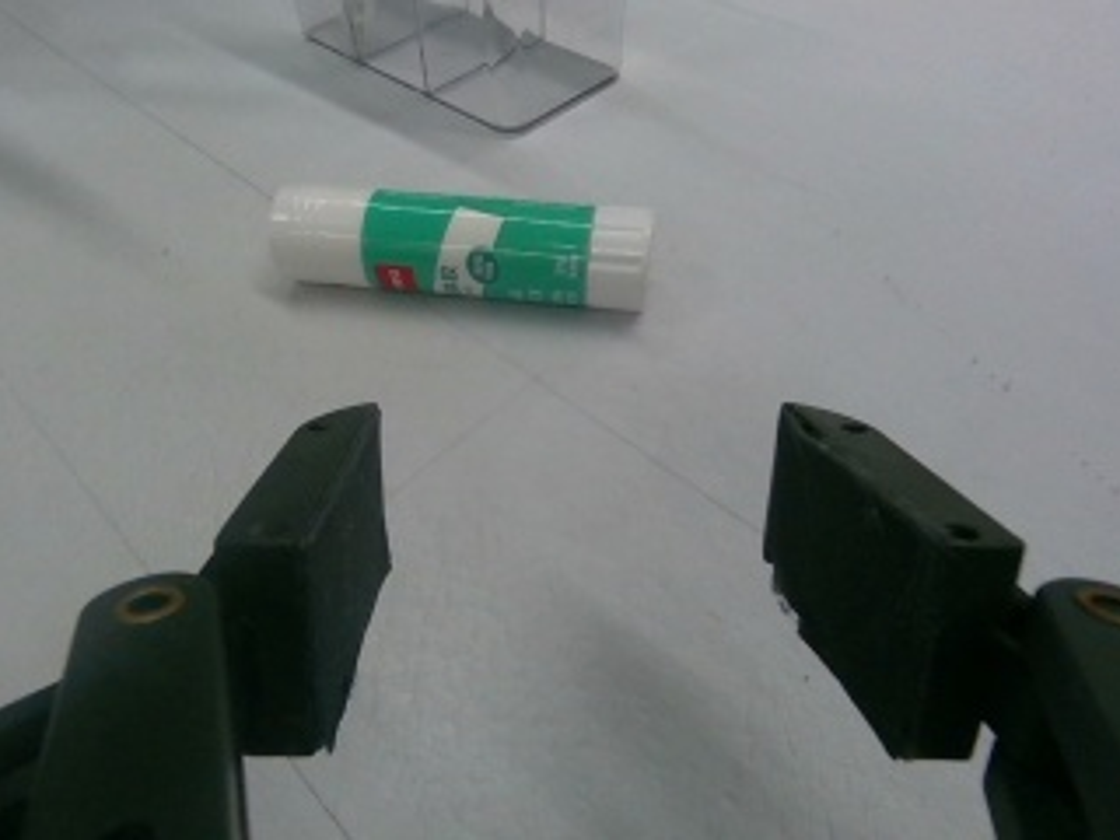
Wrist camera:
In the real world, how wide is the glue stick? Use a full sentence.
The physical width of the glue stick comes out to 2.3 cm.
What's the z-distance of the glue stick from the camera? Use a full sentence.
The image puts the glue stick at a depth of 18.3 cm.
How long do you think the glue stick is? Use a full sentence.
At full length, the glue stick measures close to 9.5 cm.
